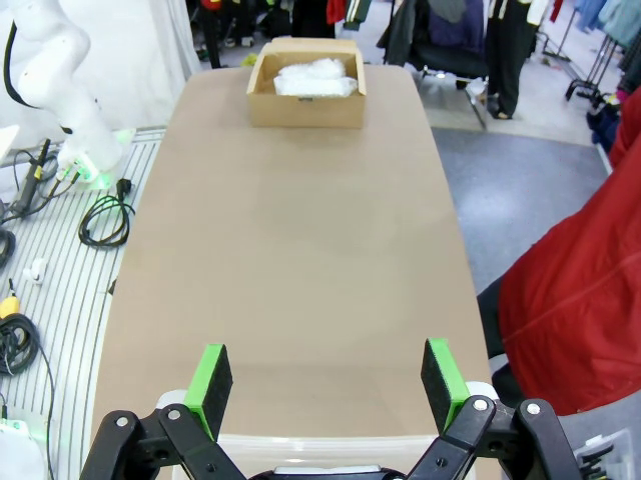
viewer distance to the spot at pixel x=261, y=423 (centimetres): 45
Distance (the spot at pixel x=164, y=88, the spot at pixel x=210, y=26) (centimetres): 45
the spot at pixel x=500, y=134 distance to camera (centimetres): 214
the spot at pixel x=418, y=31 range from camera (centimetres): 204
